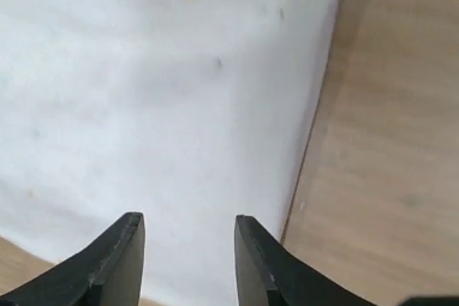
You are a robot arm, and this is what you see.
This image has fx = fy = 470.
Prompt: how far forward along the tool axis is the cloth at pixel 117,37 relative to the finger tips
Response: approximately 4.3 in

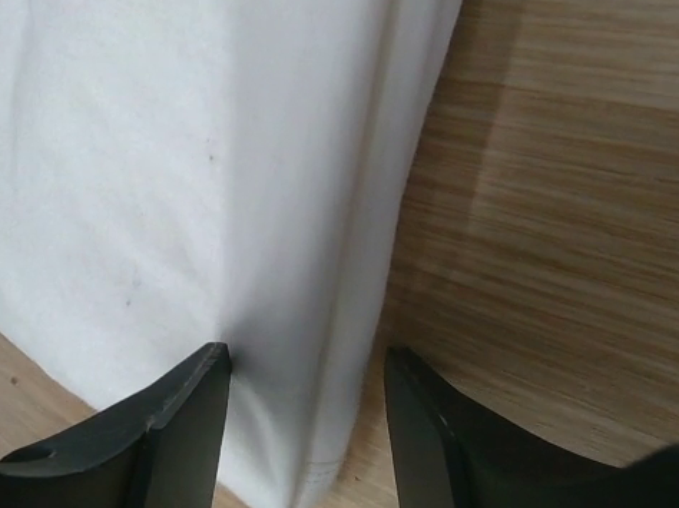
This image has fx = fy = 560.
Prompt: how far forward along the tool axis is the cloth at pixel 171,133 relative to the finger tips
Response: approximately 2.0 in

